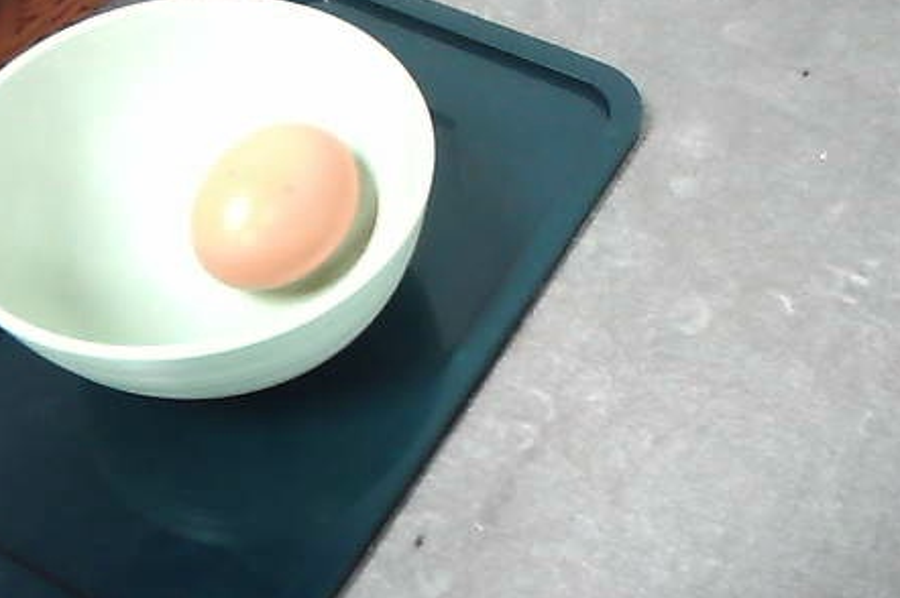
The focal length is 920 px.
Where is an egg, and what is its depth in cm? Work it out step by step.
Pixel: (275, 206)
Edges: (204, 268), (347, 147)
Size in the image = √((347 − 204)² + (268 − 147)²) = 187 px
Real size ≈ 5.6 cm
Distance = focal length × real size ÷ size in the image = 920 × 5.6 ÷ 187 = 27.6 cm
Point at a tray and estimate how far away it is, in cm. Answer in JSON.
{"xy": [428, 359], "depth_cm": 28.6}
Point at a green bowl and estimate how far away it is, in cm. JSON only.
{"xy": [123, 259], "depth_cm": 28.5}
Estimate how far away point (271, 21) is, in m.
0.276
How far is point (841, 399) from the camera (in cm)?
28.4
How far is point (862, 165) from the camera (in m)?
0.330
